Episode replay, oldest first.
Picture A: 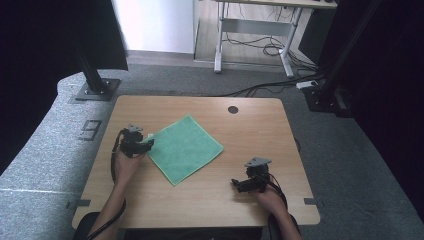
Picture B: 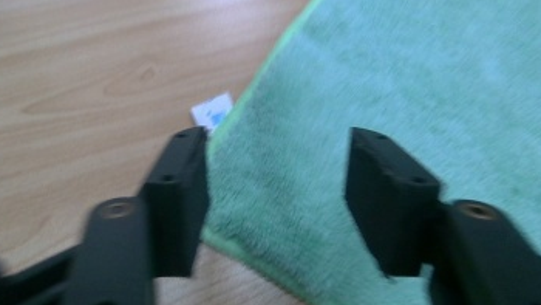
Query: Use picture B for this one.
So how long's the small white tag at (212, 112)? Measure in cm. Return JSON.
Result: {"value_cm": 2.1}
